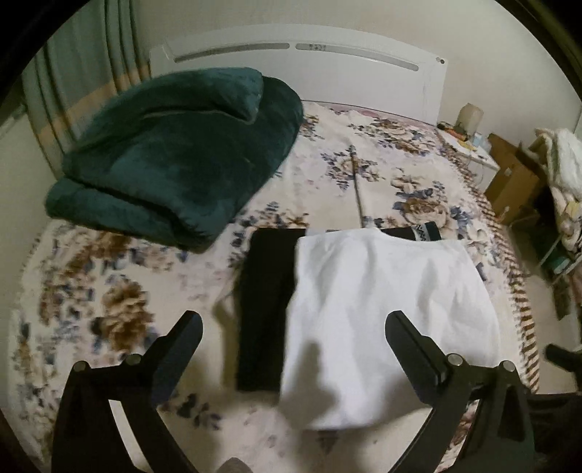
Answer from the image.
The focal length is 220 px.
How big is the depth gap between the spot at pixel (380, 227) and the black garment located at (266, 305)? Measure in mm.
Something like 267 mm.
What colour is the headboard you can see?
White
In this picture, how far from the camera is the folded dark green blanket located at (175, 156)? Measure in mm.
Depth: 396 mm.
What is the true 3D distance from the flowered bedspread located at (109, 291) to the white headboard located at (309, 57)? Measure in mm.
The distance is about 1306 mm.
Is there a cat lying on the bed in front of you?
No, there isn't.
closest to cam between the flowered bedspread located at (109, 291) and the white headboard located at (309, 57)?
The closer one is the flowered bedspread.
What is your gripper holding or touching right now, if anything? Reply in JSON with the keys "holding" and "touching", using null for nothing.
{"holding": null, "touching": null}
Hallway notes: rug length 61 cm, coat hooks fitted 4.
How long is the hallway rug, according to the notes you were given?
61 cm
